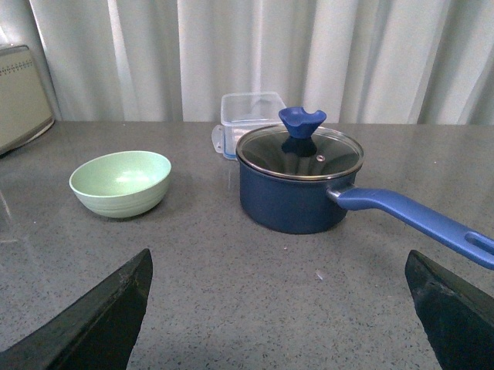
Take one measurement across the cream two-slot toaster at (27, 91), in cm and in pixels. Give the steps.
True size: about 20.7 cm
Edges: (27, 47), (27, 142)
Size in pixels = 142 - 47 = 95 px
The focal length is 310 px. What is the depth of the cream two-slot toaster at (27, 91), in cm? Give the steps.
Distance = focal length * true size / size in pixels = 310 * 20.7 / 95 = 67.5 cm
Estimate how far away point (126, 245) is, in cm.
38.2
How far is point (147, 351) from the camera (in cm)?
26.6
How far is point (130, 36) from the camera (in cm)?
66.6
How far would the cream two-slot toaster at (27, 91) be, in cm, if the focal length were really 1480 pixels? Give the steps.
Distance = focal length * true size / size in pixels = 1480 * 20.7 / 95 = 322.5 cm
